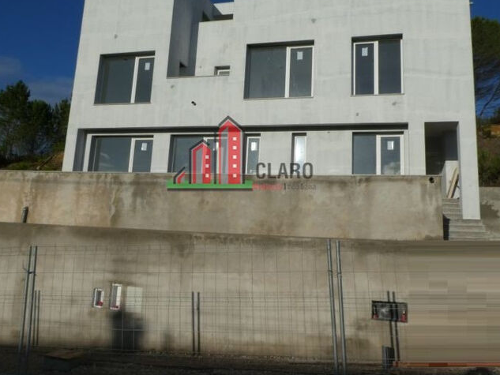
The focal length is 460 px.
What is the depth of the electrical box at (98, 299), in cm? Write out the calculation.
Edge pixels: (98, 288), (97, 308)
Physical span ≈ 35.3 cm
Span in the image = √((98 - 97)² + (308 - 288)²) = 20 px
Depth = focal length × physical span / span in the image = 460 × 35.3 / 20 = 811.9 cm
